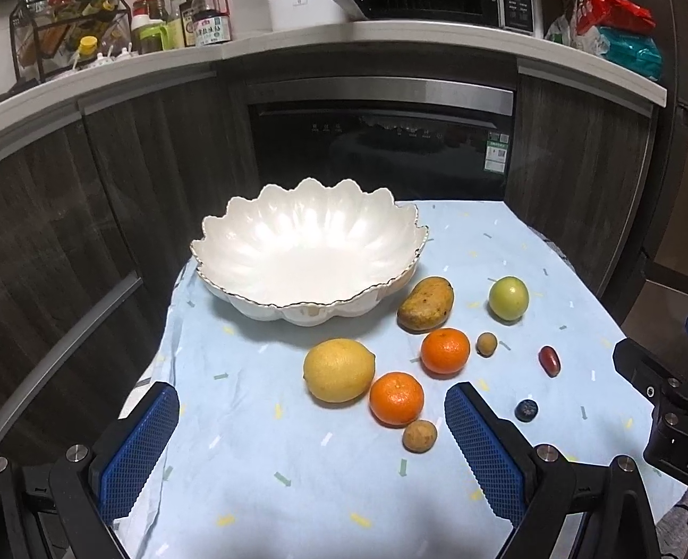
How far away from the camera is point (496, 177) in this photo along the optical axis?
0.597 metres

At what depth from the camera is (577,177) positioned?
518 millimetres

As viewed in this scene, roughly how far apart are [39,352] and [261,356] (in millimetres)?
400

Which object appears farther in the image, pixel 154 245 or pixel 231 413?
pixel 154 245

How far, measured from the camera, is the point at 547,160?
52.8cm

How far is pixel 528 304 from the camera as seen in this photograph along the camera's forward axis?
14.15 inches

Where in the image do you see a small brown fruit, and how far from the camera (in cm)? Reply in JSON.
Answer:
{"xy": [420, 435], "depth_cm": 22.7}

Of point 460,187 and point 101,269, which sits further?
point 460,187

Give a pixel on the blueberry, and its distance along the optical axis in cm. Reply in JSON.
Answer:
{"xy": [525, 410], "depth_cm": 24.2}

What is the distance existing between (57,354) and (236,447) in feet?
1.341

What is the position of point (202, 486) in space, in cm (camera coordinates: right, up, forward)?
(-10.8, -16.4, 20.2)

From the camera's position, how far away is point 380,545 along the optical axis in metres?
0.171

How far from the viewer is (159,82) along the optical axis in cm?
46.5

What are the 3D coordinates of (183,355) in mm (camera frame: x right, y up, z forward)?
(-169, -80, 309)

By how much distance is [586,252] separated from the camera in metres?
0.596

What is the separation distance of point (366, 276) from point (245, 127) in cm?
54.2

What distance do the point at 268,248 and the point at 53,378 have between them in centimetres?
43.6

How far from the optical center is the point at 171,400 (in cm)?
9.1

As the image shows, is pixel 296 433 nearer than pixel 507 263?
Yes
